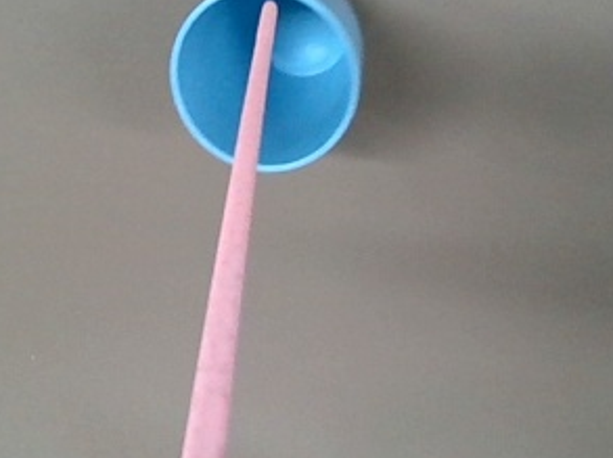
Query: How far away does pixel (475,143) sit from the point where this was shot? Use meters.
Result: around 0.437 m
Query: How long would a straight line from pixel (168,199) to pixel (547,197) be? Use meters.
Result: around 0.215 m
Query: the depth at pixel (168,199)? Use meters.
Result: around 0.479 m
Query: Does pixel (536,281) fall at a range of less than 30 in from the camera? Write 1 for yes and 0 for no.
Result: 1
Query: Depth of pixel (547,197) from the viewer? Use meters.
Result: around 0.444 m
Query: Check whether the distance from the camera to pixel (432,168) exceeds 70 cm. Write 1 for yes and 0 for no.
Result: 0
